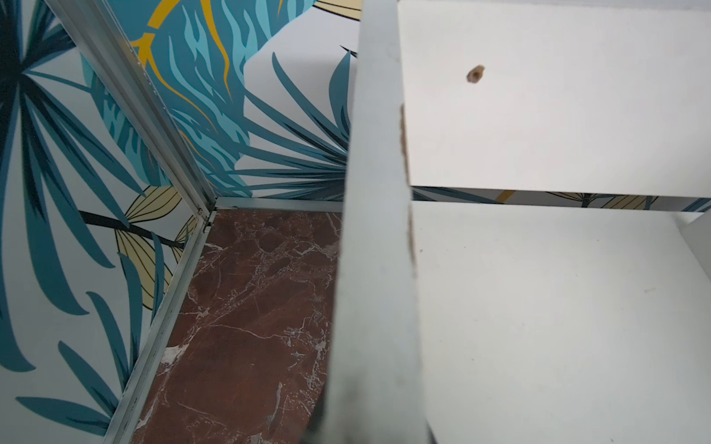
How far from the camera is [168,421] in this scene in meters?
0.35

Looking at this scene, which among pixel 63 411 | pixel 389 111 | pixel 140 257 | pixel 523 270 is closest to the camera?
pixel 389 111

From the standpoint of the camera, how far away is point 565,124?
4.87 inches

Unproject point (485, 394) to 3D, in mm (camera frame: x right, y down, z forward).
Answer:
(57, 70, 131)

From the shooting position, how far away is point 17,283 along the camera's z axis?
0.27 metres

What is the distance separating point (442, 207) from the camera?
18.2 centimetres

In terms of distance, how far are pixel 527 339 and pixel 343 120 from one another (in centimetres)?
32.9

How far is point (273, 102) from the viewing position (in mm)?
384

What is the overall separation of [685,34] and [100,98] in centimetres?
47.5

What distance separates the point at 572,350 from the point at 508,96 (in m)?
0.12

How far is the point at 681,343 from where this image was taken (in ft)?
0.47

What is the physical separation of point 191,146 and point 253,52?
0.19 m

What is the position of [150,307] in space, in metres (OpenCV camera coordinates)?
(-0.295, 0.114, 0.446)

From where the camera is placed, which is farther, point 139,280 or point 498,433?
point 139,280

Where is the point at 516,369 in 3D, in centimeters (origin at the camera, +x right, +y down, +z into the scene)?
(7.4, 6.3, 13.6)

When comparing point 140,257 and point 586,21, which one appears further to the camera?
point 140,257

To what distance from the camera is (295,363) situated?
0.38 meters

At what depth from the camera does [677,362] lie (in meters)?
0.14

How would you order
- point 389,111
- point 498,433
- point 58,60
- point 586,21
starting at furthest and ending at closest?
point 58,60 > point 498,433 > point 586,21 > point 389,111

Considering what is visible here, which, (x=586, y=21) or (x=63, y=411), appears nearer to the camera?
(x=586, y=21)

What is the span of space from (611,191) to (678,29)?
7.8cm

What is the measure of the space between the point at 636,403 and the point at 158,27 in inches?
18.52

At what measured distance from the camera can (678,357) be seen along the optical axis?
14.0cm
